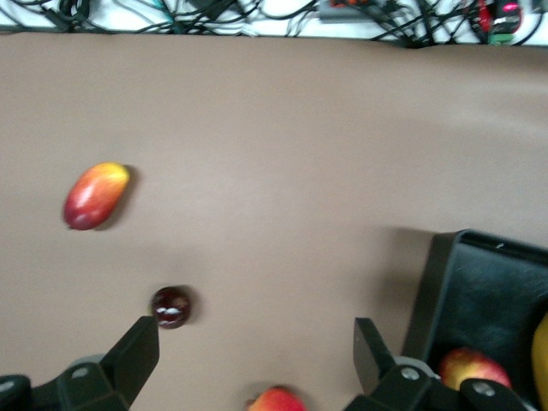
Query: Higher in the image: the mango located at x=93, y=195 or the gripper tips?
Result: In the image, the mango located at x=93, y=195 appears higher than the gripper tips.
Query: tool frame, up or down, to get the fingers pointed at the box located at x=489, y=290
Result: In the gripper's frame, pointing straight at the box located at x=489, y=290 requires the gripper to move down.
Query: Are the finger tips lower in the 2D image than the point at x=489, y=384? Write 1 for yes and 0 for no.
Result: 0.
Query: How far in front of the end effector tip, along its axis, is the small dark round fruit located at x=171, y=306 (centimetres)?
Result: About 29.2 centimetres, forward only.
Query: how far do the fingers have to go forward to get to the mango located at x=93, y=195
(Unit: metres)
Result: About 0.321 metres.
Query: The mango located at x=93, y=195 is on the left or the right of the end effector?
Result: Left!
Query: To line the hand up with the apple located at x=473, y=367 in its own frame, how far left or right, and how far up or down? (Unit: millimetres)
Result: The gripper should go 246 millimetres right and 148 millimetres down.
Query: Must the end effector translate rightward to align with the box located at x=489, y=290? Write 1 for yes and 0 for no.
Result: 1
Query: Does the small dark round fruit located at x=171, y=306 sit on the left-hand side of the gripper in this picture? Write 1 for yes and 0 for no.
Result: 1
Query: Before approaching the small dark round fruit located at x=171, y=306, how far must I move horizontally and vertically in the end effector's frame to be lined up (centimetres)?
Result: Shift 13.8 centimetres left and 10.0 centimetres down.
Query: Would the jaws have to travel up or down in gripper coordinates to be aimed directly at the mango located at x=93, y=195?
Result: To aim directly at the mango located at x=93, y=195, the end effector must shift, in its own frame, up.
